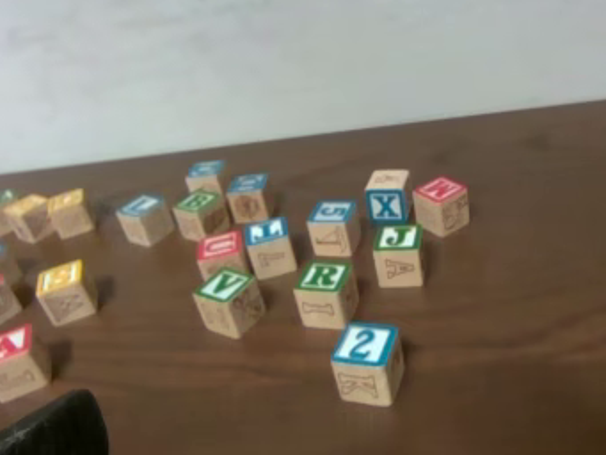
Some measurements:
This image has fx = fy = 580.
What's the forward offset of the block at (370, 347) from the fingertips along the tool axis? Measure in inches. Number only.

7

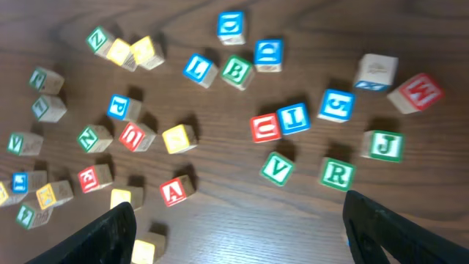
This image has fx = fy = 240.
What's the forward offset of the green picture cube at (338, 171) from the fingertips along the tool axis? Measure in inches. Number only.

6

